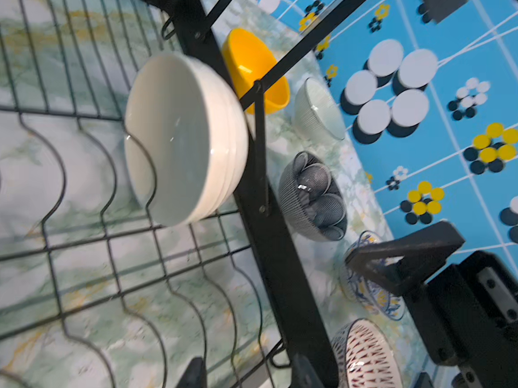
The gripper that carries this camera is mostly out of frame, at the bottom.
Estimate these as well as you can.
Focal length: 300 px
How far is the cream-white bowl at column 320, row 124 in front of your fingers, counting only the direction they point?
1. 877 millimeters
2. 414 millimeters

2.

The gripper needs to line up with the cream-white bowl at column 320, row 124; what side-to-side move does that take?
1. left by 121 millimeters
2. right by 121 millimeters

2.

